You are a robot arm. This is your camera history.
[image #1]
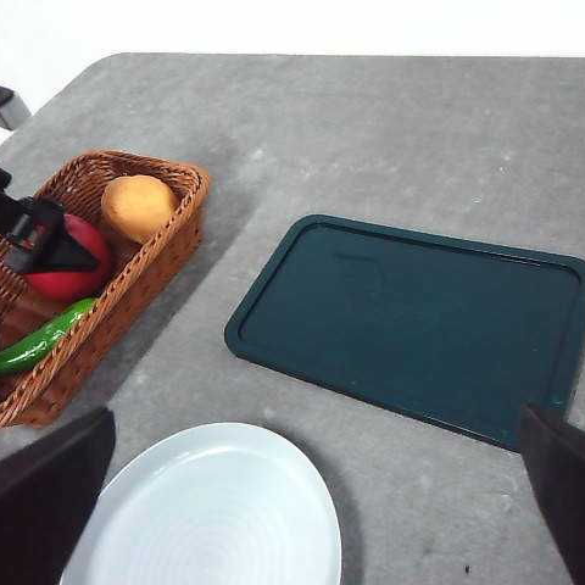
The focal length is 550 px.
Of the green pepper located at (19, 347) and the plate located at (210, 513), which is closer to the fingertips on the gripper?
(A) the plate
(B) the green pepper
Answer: (A)
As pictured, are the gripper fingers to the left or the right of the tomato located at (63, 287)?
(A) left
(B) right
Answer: (B)
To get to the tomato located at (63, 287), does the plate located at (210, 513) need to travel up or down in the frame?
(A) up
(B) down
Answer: (A)
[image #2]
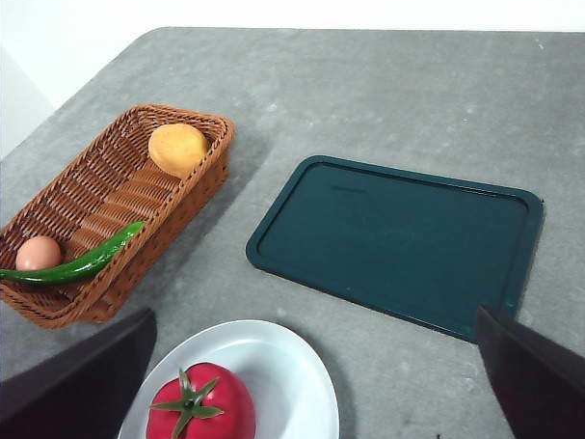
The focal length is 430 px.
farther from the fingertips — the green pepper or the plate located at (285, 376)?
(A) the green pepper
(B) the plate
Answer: (A)
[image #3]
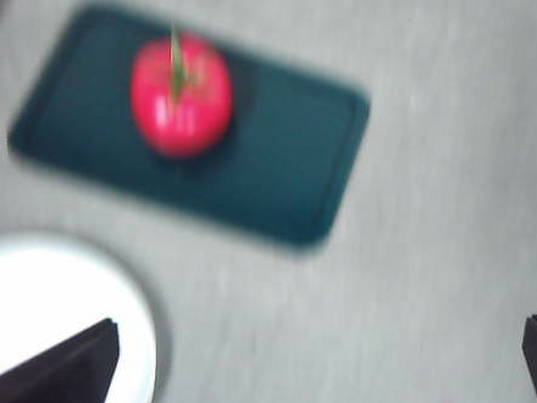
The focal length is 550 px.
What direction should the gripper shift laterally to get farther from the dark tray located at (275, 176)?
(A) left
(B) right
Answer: (B)
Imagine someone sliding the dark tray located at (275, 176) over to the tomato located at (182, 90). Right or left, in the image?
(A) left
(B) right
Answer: (A)
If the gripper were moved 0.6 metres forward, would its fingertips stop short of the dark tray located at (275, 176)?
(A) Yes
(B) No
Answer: (B)
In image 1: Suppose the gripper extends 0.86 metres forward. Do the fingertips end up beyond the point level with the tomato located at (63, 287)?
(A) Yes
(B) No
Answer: (A)
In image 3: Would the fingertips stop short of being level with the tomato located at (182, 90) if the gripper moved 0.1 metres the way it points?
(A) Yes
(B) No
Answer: (A)
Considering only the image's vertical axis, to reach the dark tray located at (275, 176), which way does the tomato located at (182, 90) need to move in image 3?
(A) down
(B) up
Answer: (A)
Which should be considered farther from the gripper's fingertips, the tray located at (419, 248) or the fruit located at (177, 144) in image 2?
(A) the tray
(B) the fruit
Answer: (B)
